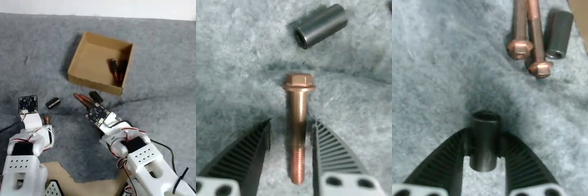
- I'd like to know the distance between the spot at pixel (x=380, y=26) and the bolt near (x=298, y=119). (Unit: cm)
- Approximately 8.7 centimetres
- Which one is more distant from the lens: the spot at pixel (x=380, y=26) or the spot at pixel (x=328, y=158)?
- The spot at pixel (x=380, y=26)
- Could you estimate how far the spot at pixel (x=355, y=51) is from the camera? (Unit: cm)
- Approximately 13.2 centimetres
